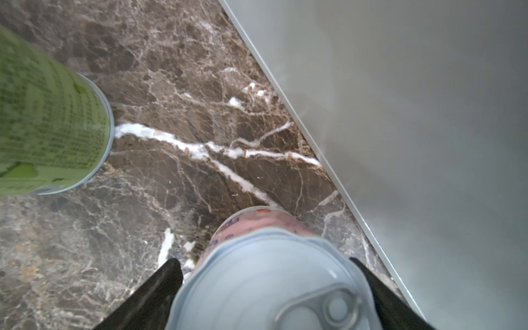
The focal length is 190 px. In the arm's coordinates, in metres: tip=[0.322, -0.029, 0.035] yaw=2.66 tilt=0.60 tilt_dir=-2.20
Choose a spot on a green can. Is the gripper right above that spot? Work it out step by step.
Green can: pixel (55, 110)
Spot straight below the gripper: (255, 253)
Offset right in the picture ≈ -0.096 m
Offset up in the picture ≈ 0.073 m
Picture right, in the arm's axes = (cos(yaw), sin(yaw)) = (cos(2.66), sin(2.66)) = (-0.886, 0.463)
Picture up, in the arm's axes = (-sin(yaw), cos(yaw)) = (-0.463, -0.886)
Move = offset right × picture right + offset up × picture up = -0.096 × (-0.886, 0.463) + 0.073 × (-0.463, -0.886) = (0.051, -0.109) m
Target = tip + move = (0.322, -0.029) + (0.051, -0.109) = (0.373, -0.138) m
Length of the move = √(0.051² + (-0.109)²) = 0.120 m
Lined up (within 0.02 m)? 0.120 ≥ 0.02, so no
